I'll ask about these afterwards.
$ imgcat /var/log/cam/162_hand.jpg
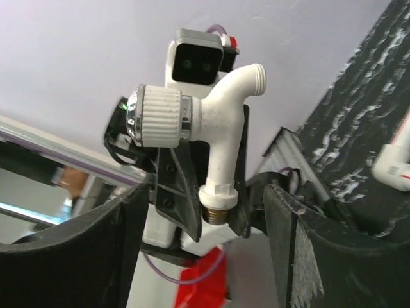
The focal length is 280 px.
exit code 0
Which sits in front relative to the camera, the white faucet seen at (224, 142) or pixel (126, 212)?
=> pixel (126, 212)
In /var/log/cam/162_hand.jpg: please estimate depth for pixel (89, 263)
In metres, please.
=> 0.082
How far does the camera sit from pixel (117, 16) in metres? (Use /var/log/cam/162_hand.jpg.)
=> 0.589
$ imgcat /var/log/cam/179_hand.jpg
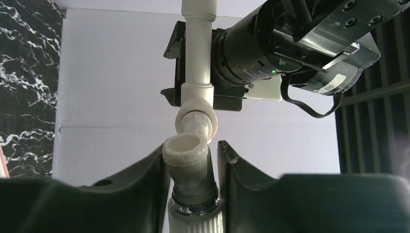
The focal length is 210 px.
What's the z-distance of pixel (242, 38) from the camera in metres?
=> 0.166
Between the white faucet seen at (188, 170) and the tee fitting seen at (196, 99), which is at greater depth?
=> tee fitting
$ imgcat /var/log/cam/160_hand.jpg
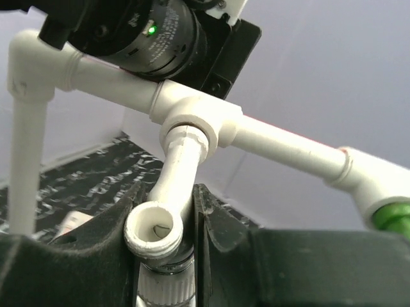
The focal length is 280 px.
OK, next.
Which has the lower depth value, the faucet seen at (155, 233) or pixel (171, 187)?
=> faucet seen at (155, 233)
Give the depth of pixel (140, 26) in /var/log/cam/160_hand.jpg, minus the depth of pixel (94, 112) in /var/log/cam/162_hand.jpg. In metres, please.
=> -0.566
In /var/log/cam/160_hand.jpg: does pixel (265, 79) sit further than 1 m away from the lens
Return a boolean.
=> false
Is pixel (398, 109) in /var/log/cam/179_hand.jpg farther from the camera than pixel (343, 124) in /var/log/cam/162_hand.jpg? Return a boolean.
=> true
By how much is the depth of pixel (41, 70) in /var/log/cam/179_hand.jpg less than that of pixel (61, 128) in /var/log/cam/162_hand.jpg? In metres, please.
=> 0.158
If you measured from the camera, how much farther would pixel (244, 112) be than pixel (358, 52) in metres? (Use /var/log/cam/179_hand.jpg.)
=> 0.583
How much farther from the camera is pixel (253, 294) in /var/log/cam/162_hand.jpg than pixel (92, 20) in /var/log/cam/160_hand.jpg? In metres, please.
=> 0.417
